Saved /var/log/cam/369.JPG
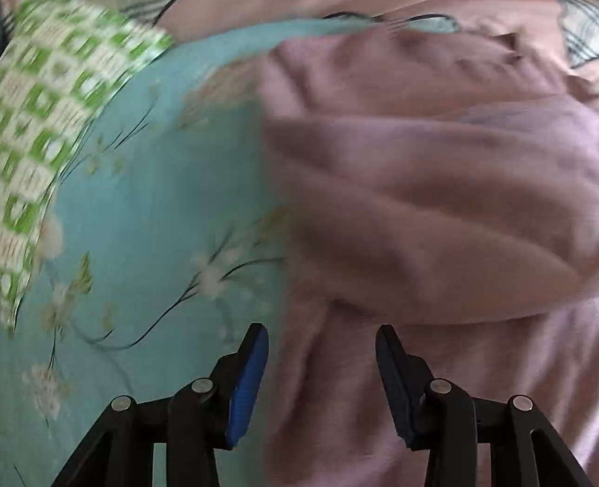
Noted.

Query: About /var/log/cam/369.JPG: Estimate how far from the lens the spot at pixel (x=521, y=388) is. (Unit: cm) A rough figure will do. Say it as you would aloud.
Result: eleven centimetres
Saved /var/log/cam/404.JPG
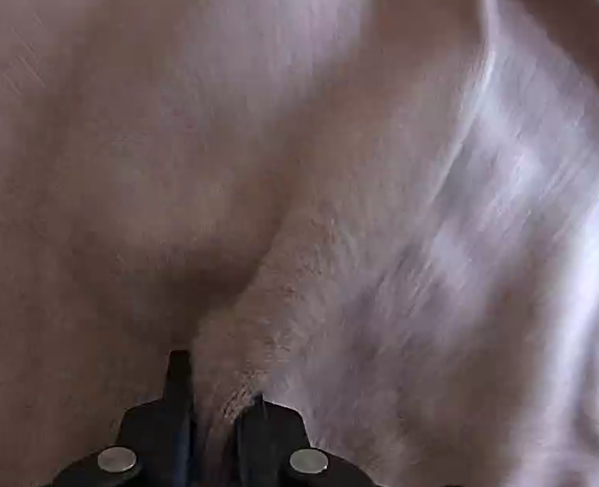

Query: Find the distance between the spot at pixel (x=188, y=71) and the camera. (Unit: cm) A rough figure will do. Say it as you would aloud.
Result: thirteen centimetres
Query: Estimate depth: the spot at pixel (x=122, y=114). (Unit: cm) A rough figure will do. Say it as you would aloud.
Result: thirteen centimetres
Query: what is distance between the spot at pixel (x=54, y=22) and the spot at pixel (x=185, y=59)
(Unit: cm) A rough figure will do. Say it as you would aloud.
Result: five centimetres
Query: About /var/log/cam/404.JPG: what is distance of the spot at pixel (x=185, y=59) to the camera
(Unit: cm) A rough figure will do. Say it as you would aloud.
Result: thirteen centimetres
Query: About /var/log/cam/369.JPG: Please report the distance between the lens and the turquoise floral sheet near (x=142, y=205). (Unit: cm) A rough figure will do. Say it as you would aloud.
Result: twenty-two centimetres
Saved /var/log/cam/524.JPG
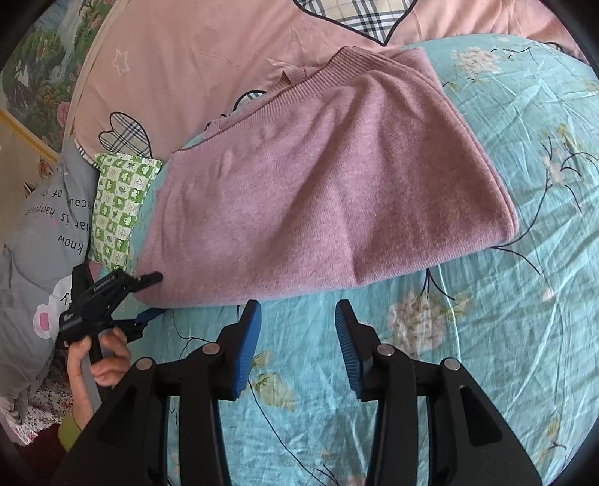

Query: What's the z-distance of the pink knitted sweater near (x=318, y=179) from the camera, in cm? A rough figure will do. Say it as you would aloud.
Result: twenty-one centimetres
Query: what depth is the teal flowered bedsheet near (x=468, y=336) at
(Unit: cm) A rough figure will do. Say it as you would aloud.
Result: eleven centimetres
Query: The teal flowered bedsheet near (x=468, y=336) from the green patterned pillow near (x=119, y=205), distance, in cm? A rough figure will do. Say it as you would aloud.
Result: seventy-one centimetres
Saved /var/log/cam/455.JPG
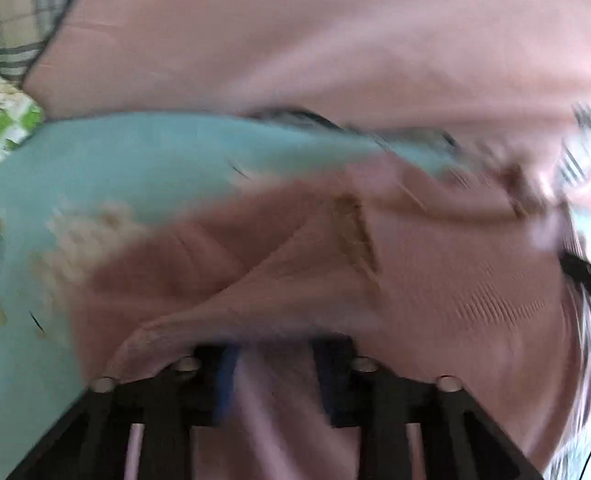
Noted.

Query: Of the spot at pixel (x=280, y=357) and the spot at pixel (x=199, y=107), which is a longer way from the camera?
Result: the spot at pixel (x=199, y=107)
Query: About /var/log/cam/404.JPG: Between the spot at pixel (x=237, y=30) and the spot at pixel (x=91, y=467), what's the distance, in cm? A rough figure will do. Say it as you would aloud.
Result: twelve centimetres
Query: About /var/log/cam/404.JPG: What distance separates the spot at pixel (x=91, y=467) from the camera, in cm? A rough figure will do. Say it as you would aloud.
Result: seven centimetres
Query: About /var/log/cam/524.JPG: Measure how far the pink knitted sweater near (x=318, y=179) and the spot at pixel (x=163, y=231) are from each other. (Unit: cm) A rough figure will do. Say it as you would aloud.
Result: twenty-seven centimetres
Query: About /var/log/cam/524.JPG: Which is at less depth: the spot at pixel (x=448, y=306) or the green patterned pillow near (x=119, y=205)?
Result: the spot at pixel (x=448, y=306)
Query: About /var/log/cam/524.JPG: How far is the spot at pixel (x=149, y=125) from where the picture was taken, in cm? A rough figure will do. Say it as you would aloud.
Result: thirty-six centimetres
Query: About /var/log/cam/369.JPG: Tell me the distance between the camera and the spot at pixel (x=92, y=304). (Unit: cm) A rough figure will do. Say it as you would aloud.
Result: nineteen centimetres
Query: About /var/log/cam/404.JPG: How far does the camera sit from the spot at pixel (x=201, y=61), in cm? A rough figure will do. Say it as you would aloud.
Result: thirteen centimetres
